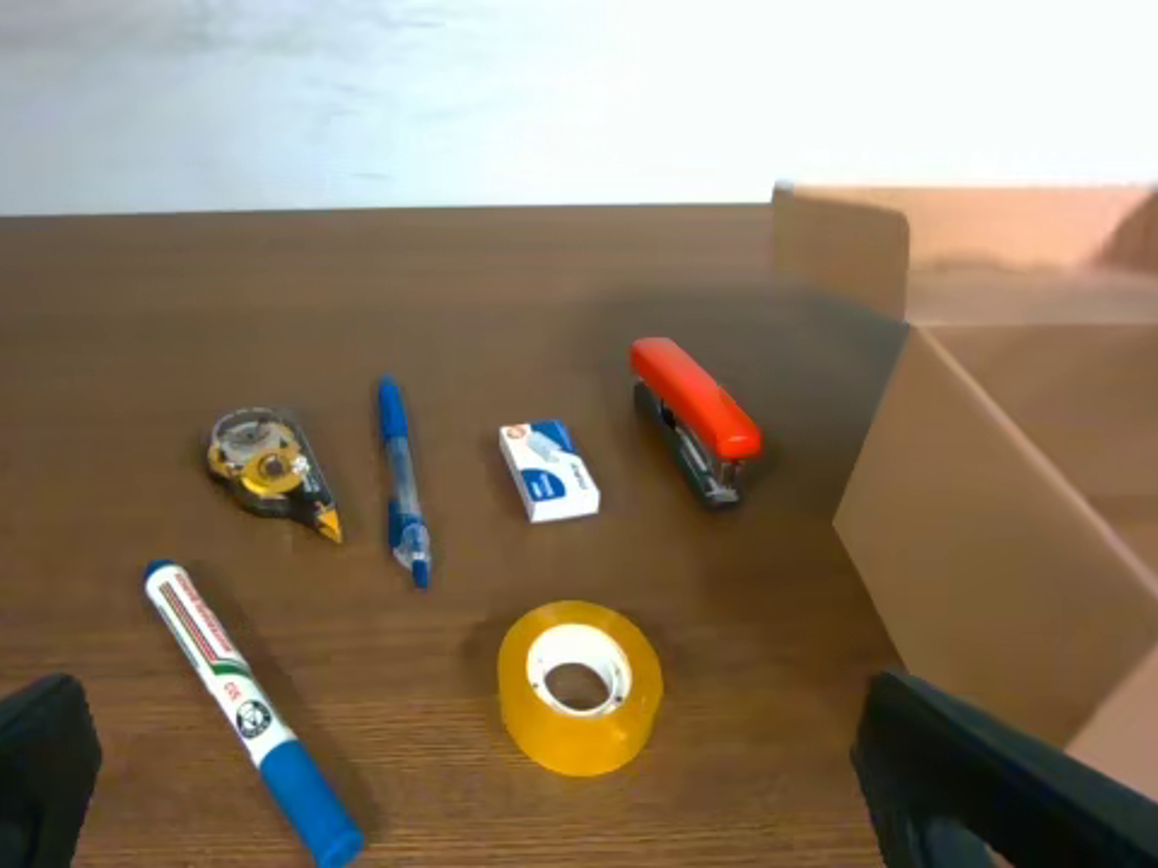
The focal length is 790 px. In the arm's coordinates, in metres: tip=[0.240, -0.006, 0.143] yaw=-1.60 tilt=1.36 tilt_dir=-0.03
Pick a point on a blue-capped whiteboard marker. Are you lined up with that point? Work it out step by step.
Blue-capped whiteboard marker: pixel (305, 796)
Going straight down, the gripper lands: below the picture
Error right in the picture ≈ -0.053 m
Error up in the picture ≈ 0.060 m
Picture right, in the arm's axes = (cos(yaw), sin(yaw)) = (cos(-1.60), sin(-1.60)) = (-0.029, -1.000)
Picture up, in the arm's axes = (-sin(yaw), cos(yaw)) = (1.000, -0.029)
Move = error right · picture right + error up · picture up = -0.053 · (-0.029, -1.000) + 0.060 · (1.000, -0.029) = (0.062, 0.051) m
New position = tip + move = (0.240, -0.006) + (0.062, 0.051) = (0.302, 0.045) m
Distance to move = √(0.062² + 0.051²) = 0.080 m
Lined up (within 0.02 m)? 0.080 ≥ 0.02, so no
